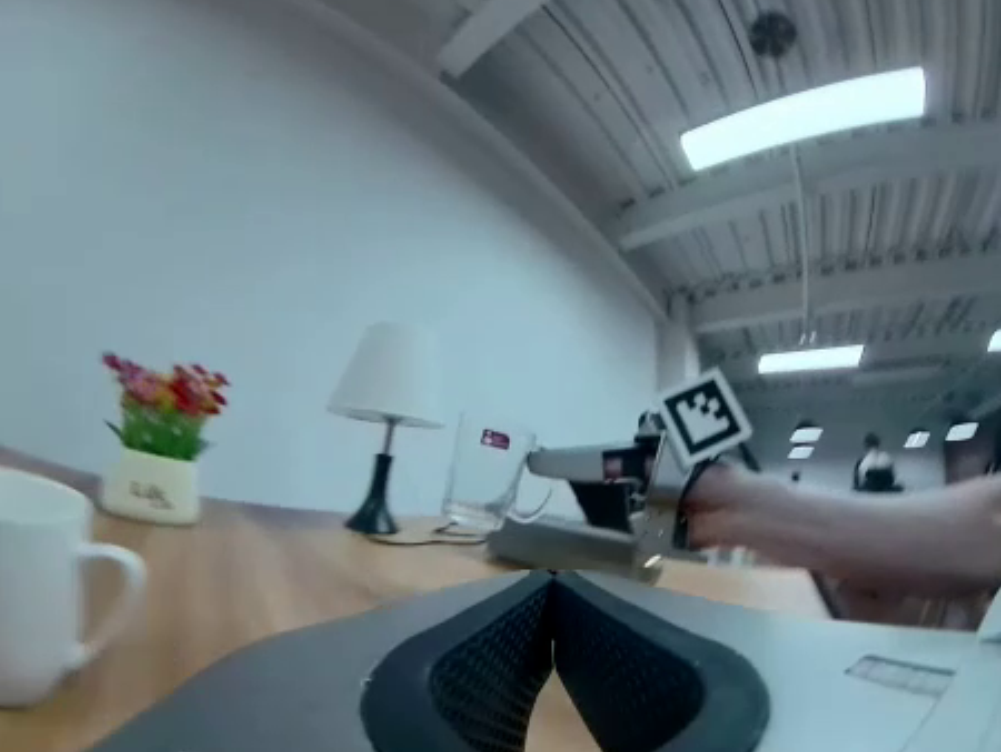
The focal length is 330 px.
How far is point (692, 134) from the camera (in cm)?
127.4
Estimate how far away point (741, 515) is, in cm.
24.0
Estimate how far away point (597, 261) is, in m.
2.314
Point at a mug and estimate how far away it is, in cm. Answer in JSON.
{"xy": [492, 448], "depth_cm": 29.2}
